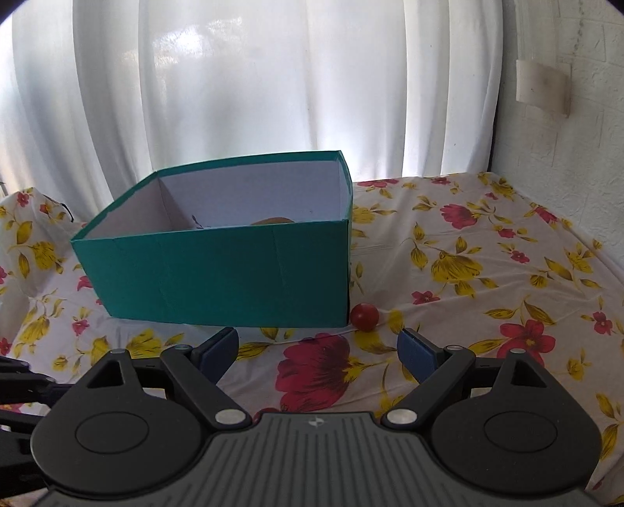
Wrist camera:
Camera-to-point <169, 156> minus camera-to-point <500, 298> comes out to 0.187 m.
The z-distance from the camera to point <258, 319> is 0.262 m.
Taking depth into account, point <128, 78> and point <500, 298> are 0.641 m apart.
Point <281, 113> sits 0.462 m from the camera.
